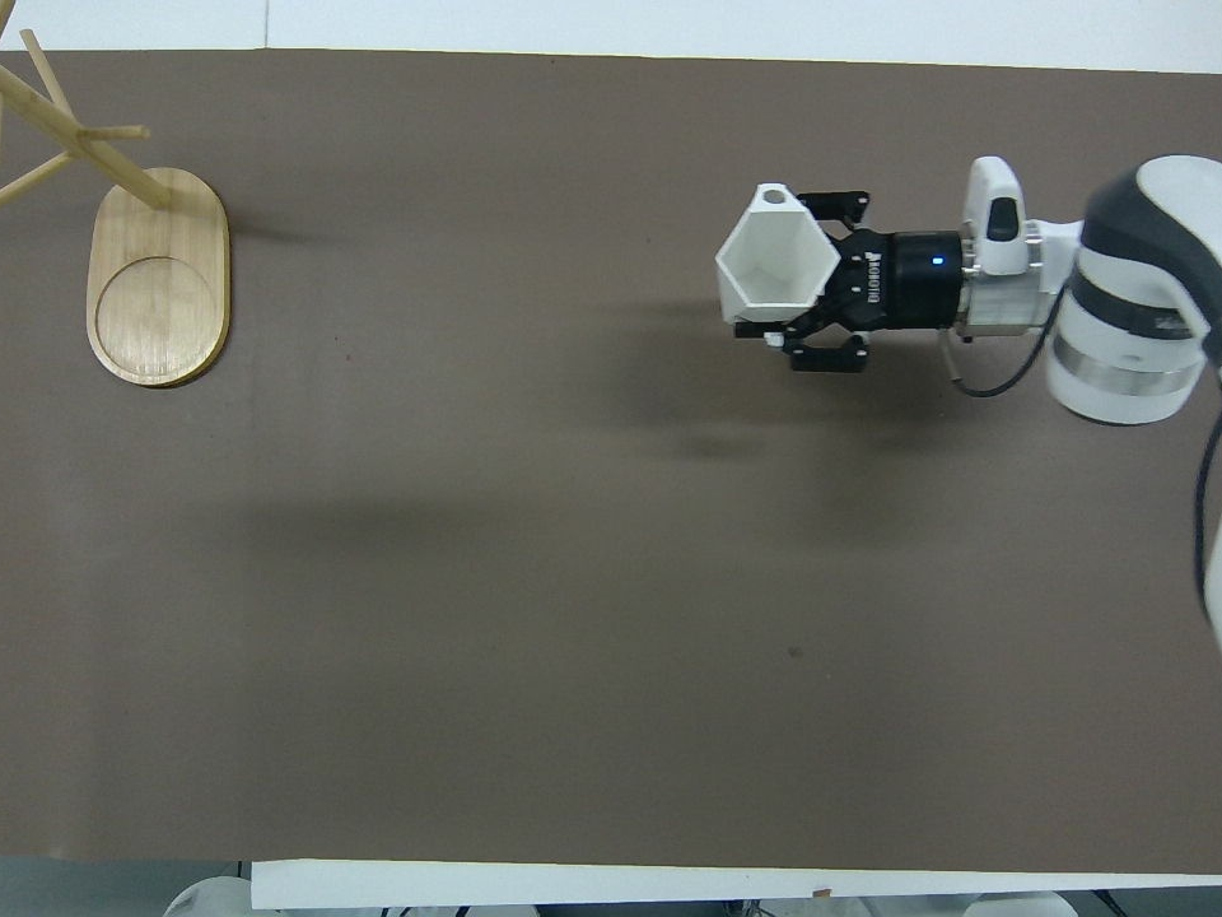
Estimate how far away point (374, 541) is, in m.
0.844
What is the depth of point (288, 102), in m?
0.882
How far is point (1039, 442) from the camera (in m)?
0.851
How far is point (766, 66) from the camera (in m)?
0.884
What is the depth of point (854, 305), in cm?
68.1
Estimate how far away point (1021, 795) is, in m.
0.826
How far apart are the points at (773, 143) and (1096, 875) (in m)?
0.775
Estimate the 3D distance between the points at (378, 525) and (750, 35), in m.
0.621
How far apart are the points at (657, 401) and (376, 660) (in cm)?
37.1
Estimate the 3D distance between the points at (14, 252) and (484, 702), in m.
0.655
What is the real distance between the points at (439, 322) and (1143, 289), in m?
0.612
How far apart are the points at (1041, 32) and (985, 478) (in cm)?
46.4
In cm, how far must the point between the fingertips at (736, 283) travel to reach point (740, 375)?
16.1
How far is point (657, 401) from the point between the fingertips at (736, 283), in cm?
18.0
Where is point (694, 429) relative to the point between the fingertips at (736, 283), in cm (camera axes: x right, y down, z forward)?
-2.5, 11.5, 14.4
